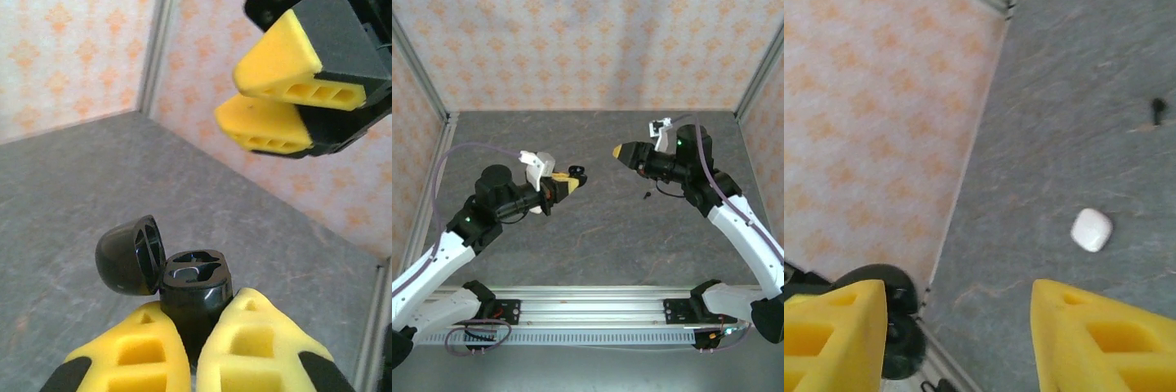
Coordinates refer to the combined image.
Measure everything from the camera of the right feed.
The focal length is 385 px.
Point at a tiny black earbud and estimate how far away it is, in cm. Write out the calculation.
Position in the image: (1157, 107)
Edges: (1159, 97), (1159, 125)
Size in pixels = 125 − 97 = 28 px
Actual size ≈ 3.1 cm
Depth = focal length × actual size / size in pixels = 385 × 3.1 / 28 = 42.6 cm
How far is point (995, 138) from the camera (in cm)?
71.8
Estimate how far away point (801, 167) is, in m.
0.71
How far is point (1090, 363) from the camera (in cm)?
5.7
